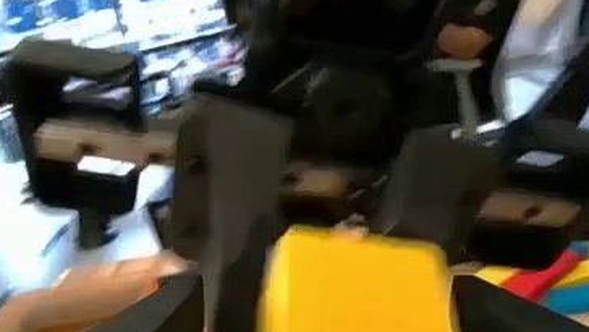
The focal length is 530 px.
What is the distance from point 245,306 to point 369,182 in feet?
0.222

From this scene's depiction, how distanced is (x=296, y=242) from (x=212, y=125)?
5.3 cm

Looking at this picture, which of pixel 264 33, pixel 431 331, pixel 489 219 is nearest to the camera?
pixel 431 331

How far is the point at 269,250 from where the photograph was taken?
120 millimetres

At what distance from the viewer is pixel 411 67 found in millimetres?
161

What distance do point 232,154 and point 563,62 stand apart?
54.1 centimetres

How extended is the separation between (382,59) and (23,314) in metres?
0.621

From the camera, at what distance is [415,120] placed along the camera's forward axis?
16.3cm

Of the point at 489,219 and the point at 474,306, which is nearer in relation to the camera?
the point at 474,306

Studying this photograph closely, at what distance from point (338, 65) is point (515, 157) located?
0.203ft

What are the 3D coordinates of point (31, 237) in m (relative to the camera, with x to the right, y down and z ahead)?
(-1.808, 0.490, 3.519)

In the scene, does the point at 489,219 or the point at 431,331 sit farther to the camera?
the point at 489,219

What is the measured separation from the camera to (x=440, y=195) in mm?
143

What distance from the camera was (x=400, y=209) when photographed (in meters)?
0.143

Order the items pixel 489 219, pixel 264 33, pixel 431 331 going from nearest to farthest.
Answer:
1. pixel 431 331
2. pixel 264 33
3. pixel 489 219

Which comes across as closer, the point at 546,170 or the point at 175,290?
the point at 175,290

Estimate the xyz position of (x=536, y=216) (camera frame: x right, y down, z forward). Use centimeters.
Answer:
(8.0, 1.7, 17.5)

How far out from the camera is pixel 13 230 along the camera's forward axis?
144.85 inches

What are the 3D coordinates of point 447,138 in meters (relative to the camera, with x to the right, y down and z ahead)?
(0.042, -0.007, 0.145)

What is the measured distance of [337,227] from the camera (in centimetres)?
17.7

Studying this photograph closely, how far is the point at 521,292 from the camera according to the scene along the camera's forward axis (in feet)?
1.653

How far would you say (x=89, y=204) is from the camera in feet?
0.571
